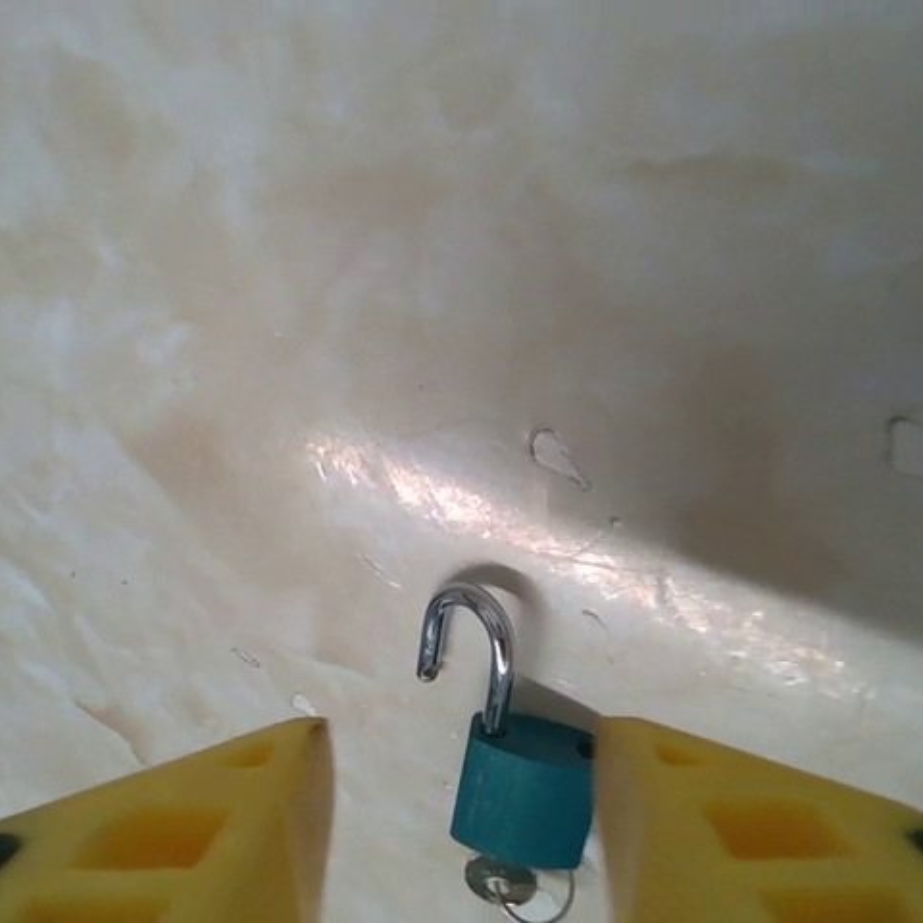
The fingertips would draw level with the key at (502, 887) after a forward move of 2.7 centimeters.
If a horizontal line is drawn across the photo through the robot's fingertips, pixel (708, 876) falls below it.
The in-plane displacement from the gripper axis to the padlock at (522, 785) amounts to 1.0 centimeters to the right and 3.2 centimeters down.
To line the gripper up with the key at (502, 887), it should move 0.8 centimeters to the right and 6.3 centimeters down.
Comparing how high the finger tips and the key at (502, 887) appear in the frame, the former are higher.
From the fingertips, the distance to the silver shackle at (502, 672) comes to 3.6 centimeters.
